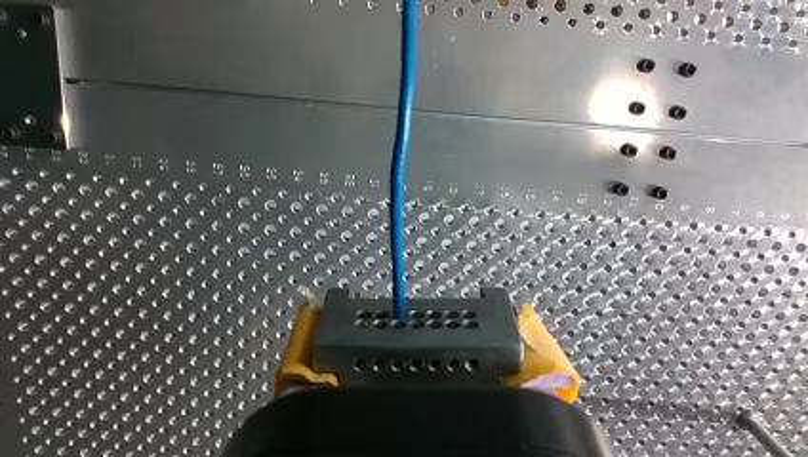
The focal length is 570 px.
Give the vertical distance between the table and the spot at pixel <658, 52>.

roughly 0.0 centimetres

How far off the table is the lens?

roughly 43.3 centimetres

